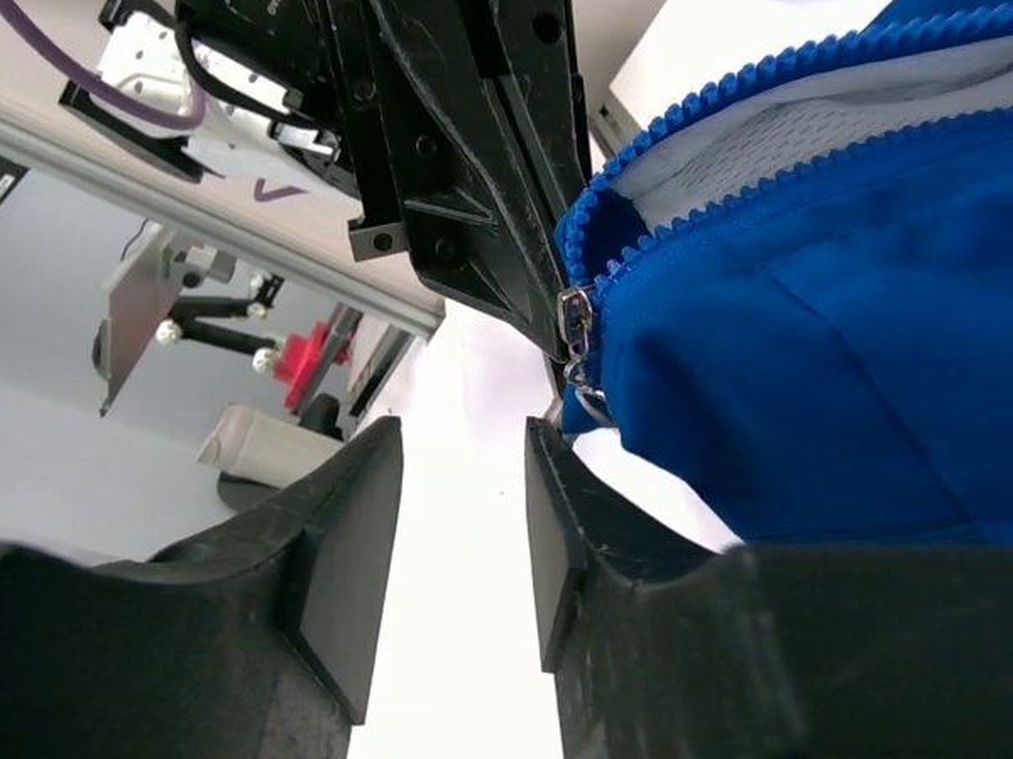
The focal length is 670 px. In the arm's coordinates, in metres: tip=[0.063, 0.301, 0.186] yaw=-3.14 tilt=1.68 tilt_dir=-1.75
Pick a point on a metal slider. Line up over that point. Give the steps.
Metal slider: pixel (575, 310)
Going straight down, the gripper lands at: (946, 641)
Offset right in the picture ~ 0.042 m, after correcting for the viewing angle (in raw pixels, the point is left of the landing spot)
Offset up in the picture ~ -0.002 m
Picture right, in the arm's axes = (cos(yaw), sin(yaw)) = (cos(-3.14), sin(-3.14)) = (-1.000, -0.002)
Picture up, in the arm's axes = (-sin(yaw), cos(yaw)) = (0.002, -1.000)
Move = offset right * picture right + offset up * picture up = 0.042 * (-1.000, -0.002) + (-0.002) * (0.002, -1.000) = (-0.042, 0.002) m
Goal = tip + move = (0.063, 0.301) + (-0.042, 0.002) = (0.021, 0.303) m
Length of the move = sqrt((-0.042)**2 + 0.002**2) = 0.042 m
Already lined up (within 0.02 m)? 0.042 >= 0.02, so no
